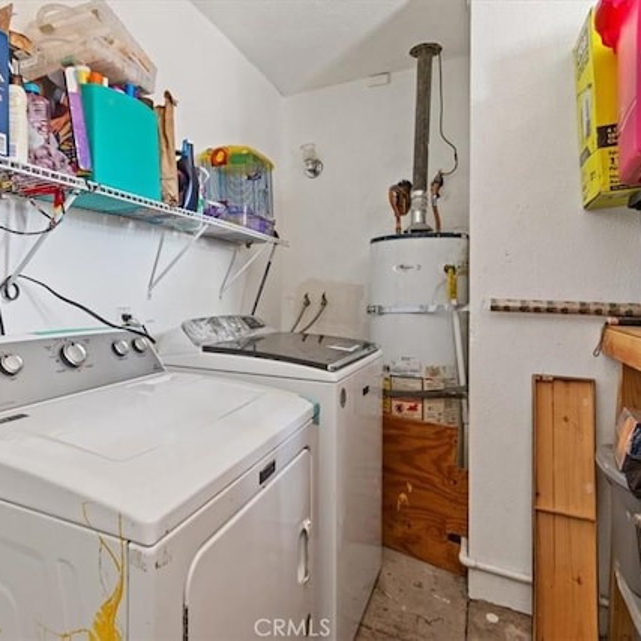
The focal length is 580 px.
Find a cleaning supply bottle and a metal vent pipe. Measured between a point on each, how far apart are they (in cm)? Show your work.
Cleaning supply bottle: pixel (17, 117), depth ~ 115.4 cm
Metal vent pipe: pixel (422, 131), depth ~ 237.5 cm
Difference in the image plane ~ 123.7 cm
Depth difference = 237.5 - 115.4 = 122.1 cm
Straight-line distance = sqrt(difference in the image plane**2 + depth difference**2) = sqrt(123.7**2 + 122.1**2) = 173.8 cm
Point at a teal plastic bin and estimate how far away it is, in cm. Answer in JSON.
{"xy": [120, 146], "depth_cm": 139.3}
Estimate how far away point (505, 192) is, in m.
1.731
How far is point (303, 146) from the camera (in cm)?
280.2
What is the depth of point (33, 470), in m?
0.860
